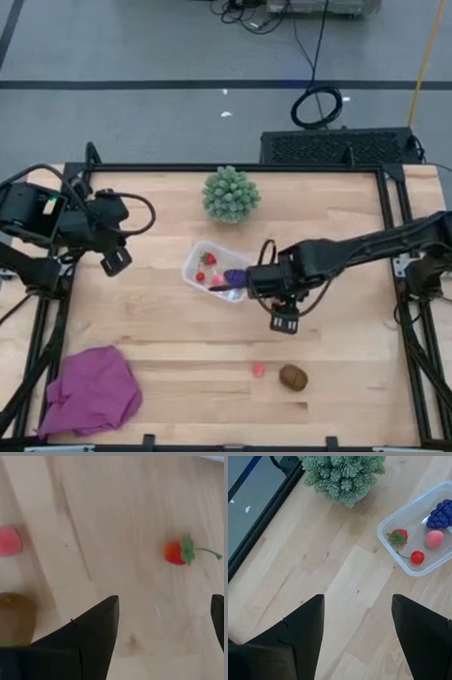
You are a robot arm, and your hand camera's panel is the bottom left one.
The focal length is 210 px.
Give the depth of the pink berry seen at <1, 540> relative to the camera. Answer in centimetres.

The depth is 20.5 centimetres.

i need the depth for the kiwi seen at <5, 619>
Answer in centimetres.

Depth: 20.9 centimetres.

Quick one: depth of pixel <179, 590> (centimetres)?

The camera is 21.1 centimetres from pixel <179, 590>.

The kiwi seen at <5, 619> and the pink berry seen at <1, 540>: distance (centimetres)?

Roughly 7.3 centimetres.

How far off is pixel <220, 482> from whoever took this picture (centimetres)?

Roughly 17.6 centimetres from the viewpoint.

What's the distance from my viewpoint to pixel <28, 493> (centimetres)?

It's about 21.3 centimetres away.

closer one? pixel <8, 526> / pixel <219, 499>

pixel <219, 499>

